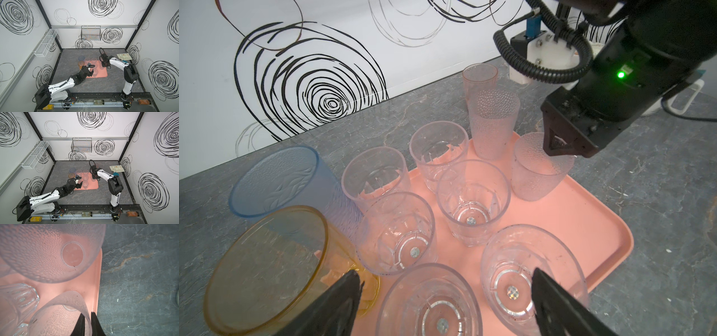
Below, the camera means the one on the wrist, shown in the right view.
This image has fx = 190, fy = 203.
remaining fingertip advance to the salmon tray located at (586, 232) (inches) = 5.2
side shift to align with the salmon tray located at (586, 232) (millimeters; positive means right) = +195
